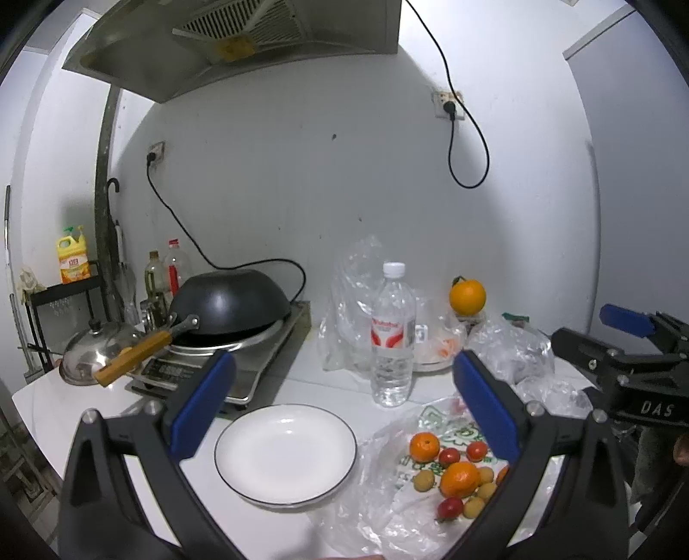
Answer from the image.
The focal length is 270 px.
Q: At what distance from the camera does the point at (x=458, y=65) appear, in centimeters? Answer in JSON.
A: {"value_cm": 55.4}
Q: I'd like the distance from the camera to the point at (x=238, y=111). Answer in centimeters. Answer in JSON.
A: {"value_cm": 66.5}
Q: How much distance separates the camera from the point at (x=238, y=112), in centimeters? Answer in JSON.
A: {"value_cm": 66.5}
Q: the depth at the point at (x=470, y=385), in centimeters? Answer in JSON.
A: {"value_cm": 9.0}
